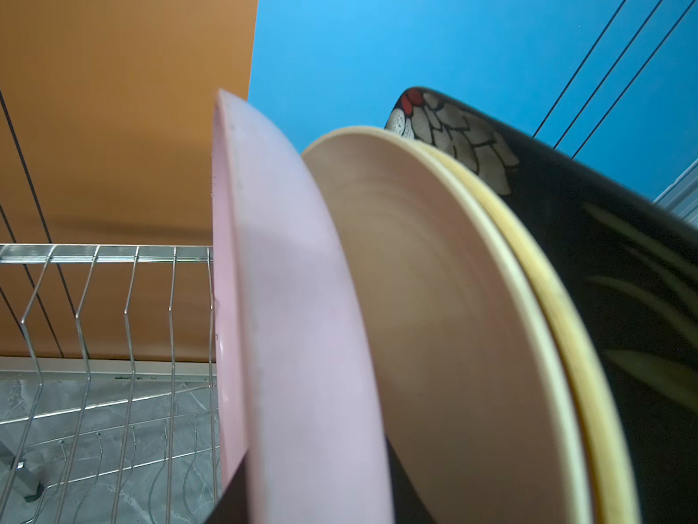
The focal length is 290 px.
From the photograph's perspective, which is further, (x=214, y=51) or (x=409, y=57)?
(x=409, y=57)

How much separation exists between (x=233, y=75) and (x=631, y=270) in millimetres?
290

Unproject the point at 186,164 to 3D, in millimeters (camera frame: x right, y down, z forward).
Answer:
(-170, -95, 289)

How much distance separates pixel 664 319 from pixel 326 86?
0.276 meters

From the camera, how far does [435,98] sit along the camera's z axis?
13.6 centimetres

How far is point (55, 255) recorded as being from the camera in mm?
169

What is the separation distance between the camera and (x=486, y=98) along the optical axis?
32.0 centimetres

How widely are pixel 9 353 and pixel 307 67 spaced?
0.575 metres

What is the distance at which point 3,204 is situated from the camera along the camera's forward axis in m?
0.270

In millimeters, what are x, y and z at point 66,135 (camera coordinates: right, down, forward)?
(-265, -111, 247)

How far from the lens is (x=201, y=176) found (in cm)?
30.0

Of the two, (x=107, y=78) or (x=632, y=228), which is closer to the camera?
(x=632, y=228)

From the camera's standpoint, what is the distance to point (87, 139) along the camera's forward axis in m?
0.253

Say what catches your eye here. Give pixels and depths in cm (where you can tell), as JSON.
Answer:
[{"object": "square black floral plate", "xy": [635, 271], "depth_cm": 8.8}, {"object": "round pink plate", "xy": [295, 317]}]

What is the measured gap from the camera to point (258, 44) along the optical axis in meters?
0.242

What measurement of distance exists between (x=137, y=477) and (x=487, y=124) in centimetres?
49.9

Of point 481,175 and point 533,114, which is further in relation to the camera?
point 533,114

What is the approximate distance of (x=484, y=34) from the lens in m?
0.281
